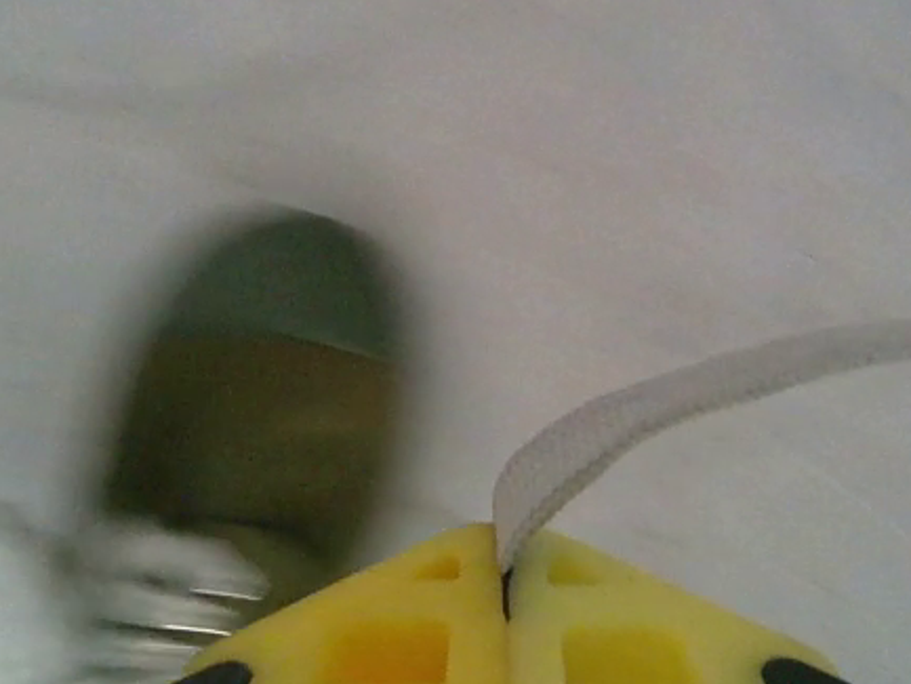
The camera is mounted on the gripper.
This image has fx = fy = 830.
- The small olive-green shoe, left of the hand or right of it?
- left
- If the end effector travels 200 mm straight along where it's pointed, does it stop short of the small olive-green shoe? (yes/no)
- no
